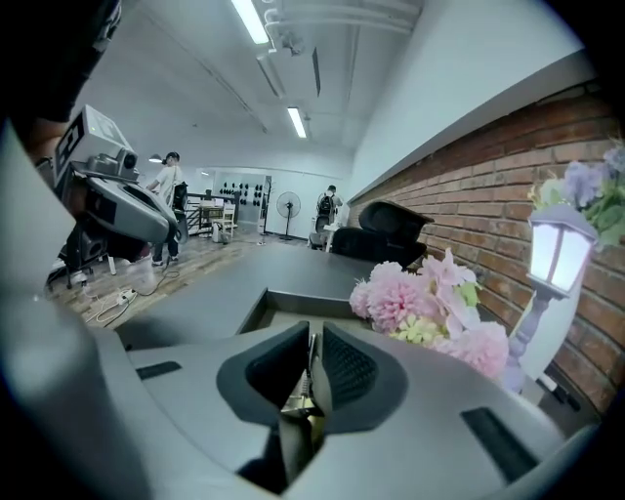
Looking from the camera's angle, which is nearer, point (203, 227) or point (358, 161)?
point (358, 161)

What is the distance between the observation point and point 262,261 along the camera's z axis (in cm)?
41.4

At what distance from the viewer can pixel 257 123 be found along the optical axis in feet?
11.142

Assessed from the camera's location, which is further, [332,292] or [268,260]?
[268,260]

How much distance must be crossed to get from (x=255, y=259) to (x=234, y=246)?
114.61 inches

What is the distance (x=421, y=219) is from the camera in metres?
0.486

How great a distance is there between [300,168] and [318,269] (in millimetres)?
4358

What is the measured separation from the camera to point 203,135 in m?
3.710

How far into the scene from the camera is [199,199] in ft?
9.899

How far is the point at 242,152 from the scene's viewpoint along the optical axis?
12.987ft

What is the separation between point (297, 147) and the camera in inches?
151.26

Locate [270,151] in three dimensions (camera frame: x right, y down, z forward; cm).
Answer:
(-134.7, -303.6, 392.2)

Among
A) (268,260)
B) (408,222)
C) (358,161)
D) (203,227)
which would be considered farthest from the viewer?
(203,227)

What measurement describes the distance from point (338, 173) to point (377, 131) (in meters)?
2.538

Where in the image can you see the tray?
(257, 311)

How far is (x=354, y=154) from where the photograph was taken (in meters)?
3.746

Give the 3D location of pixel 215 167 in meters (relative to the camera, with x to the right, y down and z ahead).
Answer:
(-3.482, -2.929, 4.186)

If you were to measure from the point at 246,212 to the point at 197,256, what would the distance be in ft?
14.408
